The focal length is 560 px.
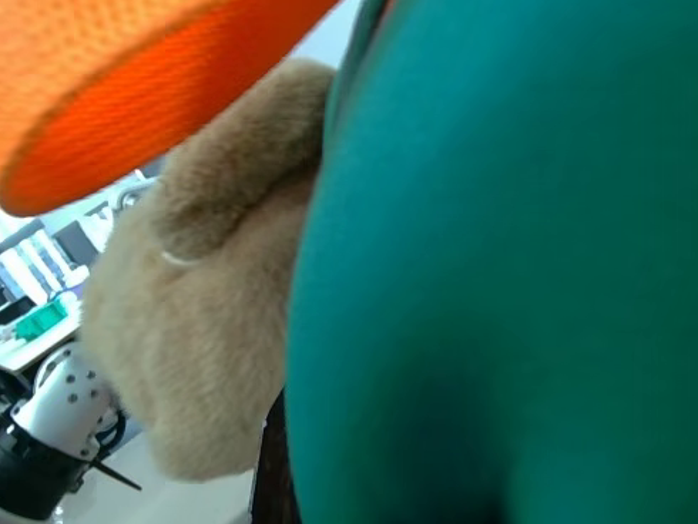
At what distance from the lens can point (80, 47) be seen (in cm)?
6.3

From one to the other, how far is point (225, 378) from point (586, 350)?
6.0 cm

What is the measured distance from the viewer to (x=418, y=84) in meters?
0.055

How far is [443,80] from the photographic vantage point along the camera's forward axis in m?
0.054

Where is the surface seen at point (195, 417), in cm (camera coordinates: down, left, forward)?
(2.7, 2.6, 9.8)

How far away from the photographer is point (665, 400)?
0.055 m

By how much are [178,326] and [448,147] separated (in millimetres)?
61

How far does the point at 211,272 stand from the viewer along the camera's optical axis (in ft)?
0.307

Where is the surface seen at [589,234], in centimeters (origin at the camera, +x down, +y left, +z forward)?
(-0.3, -2.3, 5.3)

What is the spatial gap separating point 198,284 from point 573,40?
0.068 m

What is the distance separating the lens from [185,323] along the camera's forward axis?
0.095 meters

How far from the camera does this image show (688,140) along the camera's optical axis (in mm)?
50

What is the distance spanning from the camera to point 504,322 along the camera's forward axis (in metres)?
0.057

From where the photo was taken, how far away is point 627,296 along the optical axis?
0.177 ft

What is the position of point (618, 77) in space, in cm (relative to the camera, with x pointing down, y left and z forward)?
(-1.7, -2.4, 5.0)

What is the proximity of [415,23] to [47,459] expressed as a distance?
35.6 centimetres

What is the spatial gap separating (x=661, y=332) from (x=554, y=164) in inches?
0.75
